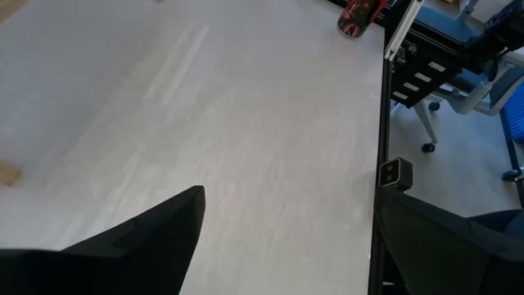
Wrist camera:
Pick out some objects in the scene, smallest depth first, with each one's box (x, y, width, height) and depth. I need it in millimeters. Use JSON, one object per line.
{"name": "wooden block", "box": [0, 159, 21, 27], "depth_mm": 293}
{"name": "small black camera", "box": [379, 157, 34, 35], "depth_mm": 410}
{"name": "red and black can", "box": [337, 0, 51, 38], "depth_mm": 547}
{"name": "blue office chair", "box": [413, 7, 111, 145], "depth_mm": 1249}

